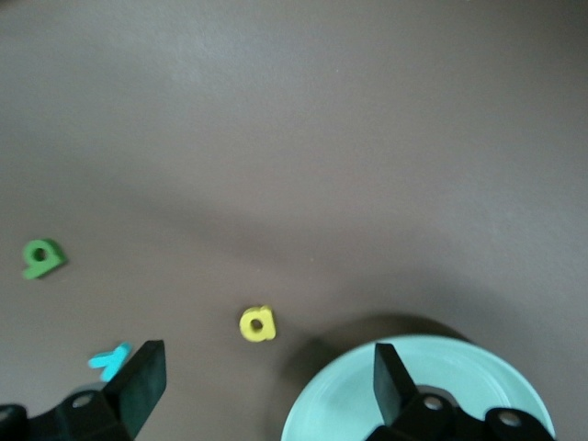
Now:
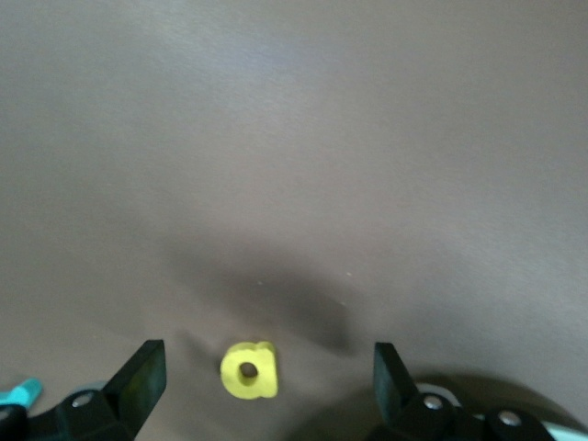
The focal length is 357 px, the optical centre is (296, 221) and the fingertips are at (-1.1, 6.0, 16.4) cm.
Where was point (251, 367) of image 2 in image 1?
[257, 322]
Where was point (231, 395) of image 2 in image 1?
[246, 340]
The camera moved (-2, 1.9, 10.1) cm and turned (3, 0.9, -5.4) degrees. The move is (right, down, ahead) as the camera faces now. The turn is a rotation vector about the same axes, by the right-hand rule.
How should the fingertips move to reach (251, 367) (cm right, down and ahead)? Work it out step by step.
Match in image 1: (257, 322)
Lens distortion: small
With the camera's turn undone = (257, 322) rotated by (-3, -0.9, 5.4) degrees = (240, 338)
Shift in y = 338 - 367 = -29 px
Pixels from centre = 338 - 221 = 117 px
Depth = (focal length * move down - pixels from centre * move ahead) / shift = (357 * 1.9 - 117 * 10.1) / (-29) = (678.3 - 1181.7) / (-29) = -503.4 / (-29) = 17.4 cm
Right of the camera = (x - centre x) * depth / focal length = (251 - 296) * 17.4 / 357 = -2.2 cm
Down from the camera = (y - centre y) * depth / focal length = (367 - 221) * 17.4 / 357 = 7.1 cm
From the fingertips = (right, down, depth) - fingertips = (-2.2, 7.1, 17.4) - (-1.1, 6.0, 16.4) = (-1.1, 1.1, 1.0) cm
If I closed now, would that point be between the fingertips? maybe
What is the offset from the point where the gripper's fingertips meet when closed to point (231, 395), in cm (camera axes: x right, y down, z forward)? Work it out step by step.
Match in image 1: (246, 340)
Lens distortion: small
With the camera's turn undone = (246, 340) rotated by (-3, -0.9, 5.4) degrees = (227, 356)
Shift in y = 356 - 395 = -39 px
Pixels from centre = 356 - 221 = 135 px
Depth = (focal length * move down - pixels from centre * move ahead) / shift = (357 * 1.9 - 135 * 10.1) / (-39) = (678.3 - 1363.5) / (-39) = -685.2 / (-39) = 17.6 cm
Right of the camera = (x - centre x) * depth / focal length = (231 - 296) * 17.6 / 357 = -3.2 cm
Down from the camera = (y - centre y) * depth / focal length = (395 - 221) * 17.6 / 357 = 8.6 cm
From the fingertips = (right, down, depth) - fingertips = (-3.2, 8.6, 17.6) - (-1.1, 6.0, 16.4) = (-2.1, 2.6, 1.2) cm
If I closed now, would that point be between the fingertips? no
